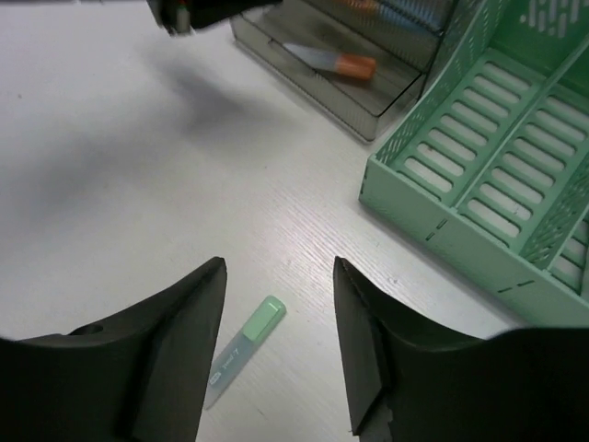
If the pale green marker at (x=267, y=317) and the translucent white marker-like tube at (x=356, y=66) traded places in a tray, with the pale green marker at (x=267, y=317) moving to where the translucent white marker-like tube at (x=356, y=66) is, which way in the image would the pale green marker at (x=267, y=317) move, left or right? Right
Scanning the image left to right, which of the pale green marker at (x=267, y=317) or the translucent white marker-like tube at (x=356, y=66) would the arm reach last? The translucent white marker-like tube
